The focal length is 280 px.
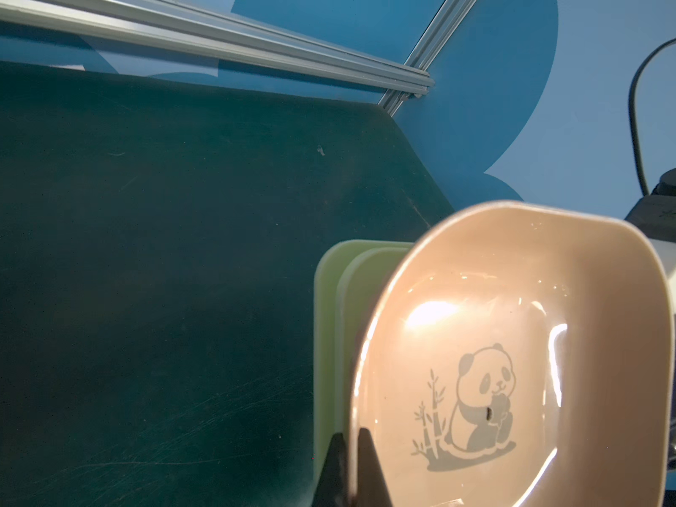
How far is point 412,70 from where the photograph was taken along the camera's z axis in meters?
0.564

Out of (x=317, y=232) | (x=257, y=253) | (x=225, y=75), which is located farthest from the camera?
(x=225, y=75)

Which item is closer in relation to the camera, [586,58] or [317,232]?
[317,232]

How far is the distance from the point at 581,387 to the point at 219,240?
0.293 meters

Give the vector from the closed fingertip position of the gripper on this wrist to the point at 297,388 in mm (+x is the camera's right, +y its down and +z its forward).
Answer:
(-41, 59, 161)

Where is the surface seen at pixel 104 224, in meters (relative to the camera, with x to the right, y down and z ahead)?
(-0.187, -0.021, 0.238)

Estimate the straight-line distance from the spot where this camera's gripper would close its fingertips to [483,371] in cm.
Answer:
8.3

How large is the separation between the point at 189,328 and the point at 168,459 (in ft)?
0.280

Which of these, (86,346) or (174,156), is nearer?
(86,346)

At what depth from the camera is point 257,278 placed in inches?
11.17

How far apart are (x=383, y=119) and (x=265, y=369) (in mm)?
514

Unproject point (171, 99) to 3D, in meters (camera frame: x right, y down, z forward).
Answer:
(-0.184, -0.158, 0.335)

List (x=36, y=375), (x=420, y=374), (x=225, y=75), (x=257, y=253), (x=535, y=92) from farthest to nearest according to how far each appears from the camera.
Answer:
1. (x=535, y=92)
2. (x=225, y=75)
3. (x=257, y=253)
4. (x=36, y=375)
5. (x=420, y=374)

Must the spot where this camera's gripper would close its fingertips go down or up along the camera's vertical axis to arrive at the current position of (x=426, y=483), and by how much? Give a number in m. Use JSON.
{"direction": "down", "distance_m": 0.045}

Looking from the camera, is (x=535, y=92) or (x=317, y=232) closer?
(x=317, y=232)

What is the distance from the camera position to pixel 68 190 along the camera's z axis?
0.779 feet

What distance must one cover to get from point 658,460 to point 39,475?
32.1 cm

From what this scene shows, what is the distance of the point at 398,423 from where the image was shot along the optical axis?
0.124 m

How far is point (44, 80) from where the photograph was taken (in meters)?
0.272

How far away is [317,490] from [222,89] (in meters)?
0.431

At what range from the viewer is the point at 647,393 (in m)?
0.125

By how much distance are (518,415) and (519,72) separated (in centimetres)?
56.0

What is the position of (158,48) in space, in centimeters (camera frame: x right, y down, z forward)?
(-18.7, -20.0, 32.0)

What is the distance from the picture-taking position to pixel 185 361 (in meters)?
0.221

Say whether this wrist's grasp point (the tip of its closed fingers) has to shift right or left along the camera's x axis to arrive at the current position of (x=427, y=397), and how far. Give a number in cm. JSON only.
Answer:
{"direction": "right", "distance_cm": 3.8}

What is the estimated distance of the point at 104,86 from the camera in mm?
299

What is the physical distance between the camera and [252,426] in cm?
22.2
